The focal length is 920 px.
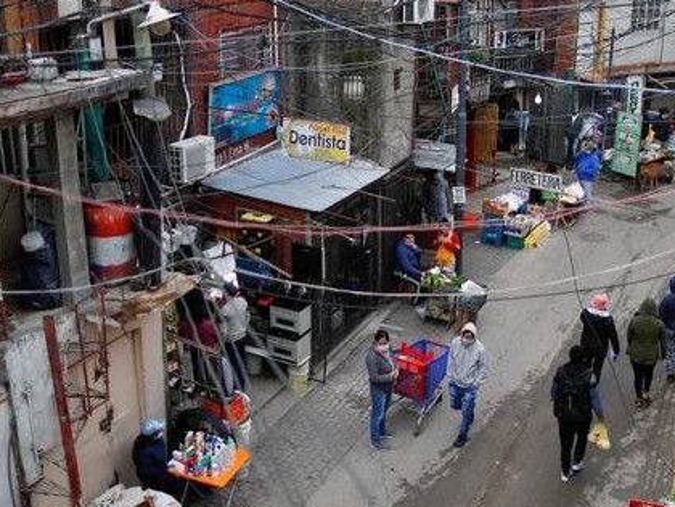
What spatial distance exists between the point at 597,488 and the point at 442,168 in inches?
393

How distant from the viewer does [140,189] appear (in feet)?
39.5

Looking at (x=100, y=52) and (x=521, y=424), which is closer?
(x=100, y=52)

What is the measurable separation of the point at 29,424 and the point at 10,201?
2999 mm

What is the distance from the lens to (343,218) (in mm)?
16393

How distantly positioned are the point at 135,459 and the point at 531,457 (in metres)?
5.53

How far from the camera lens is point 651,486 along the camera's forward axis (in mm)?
12456

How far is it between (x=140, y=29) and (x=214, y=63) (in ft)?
20.1

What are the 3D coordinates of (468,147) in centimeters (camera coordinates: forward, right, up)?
(2669, 378, 306)

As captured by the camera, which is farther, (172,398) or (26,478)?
(172,398)

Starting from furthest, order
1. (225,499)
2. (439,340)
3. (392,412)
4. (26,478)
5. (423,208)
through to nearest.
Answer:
(423,208), (439,340), (392,412), (225,499), (26,478)

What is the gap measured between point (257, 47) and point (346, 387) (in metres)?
6.62

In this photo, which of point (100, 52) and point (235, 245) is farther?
point (235, 245)

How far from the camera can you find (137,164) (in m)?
11.1

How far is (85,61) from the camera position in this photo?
1009cm

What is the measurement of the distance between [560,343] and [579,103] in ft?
53.6

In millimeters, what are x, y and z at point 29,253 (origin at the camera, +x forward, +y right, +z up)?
(10237, -3454, 0)

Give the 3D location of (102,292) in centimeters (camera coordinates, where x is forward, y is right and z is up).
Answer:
(1046, -269, -44)

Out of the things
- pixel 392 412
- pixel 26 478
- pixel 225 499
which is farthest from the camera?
pixel 392 412

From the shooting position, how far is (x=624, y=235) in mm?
22963

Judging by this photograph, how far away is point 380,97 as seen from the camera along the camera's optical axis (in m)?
18.9

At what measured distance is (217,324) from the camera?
13684mm

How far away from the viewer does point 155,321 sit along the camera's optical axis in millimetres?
11793
